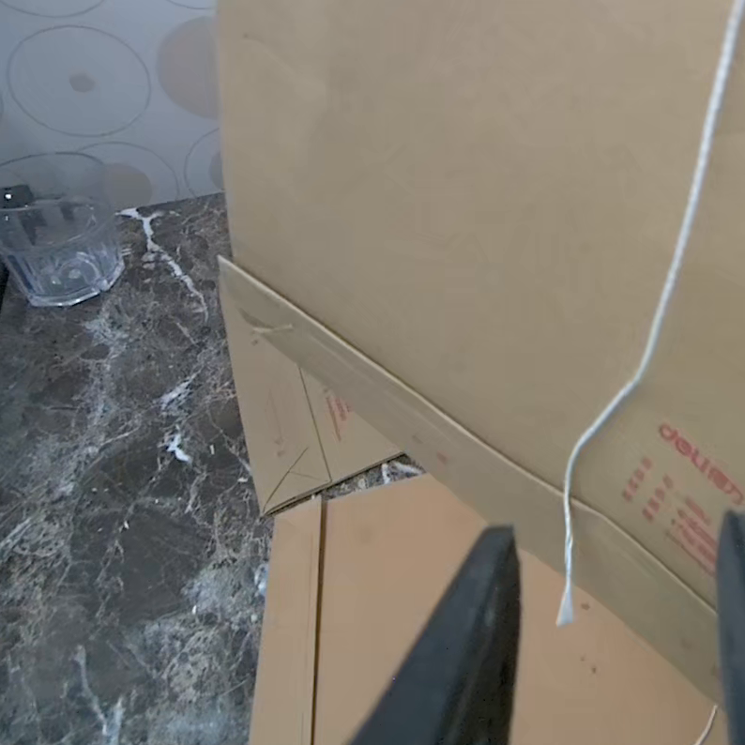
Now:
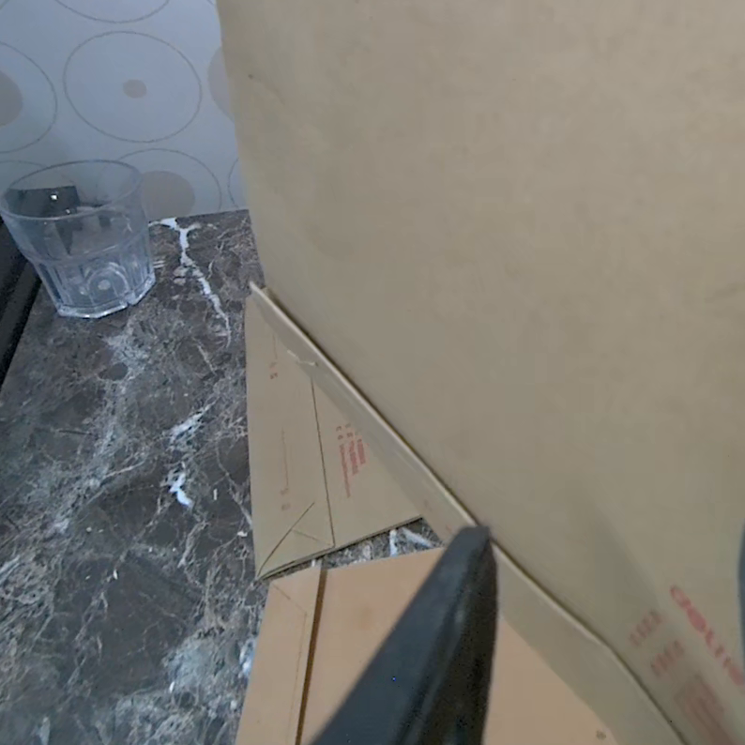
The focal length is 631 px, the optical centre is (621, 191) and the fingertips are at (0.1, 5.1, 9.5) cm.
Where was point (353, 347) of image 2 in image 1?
[340, 295]
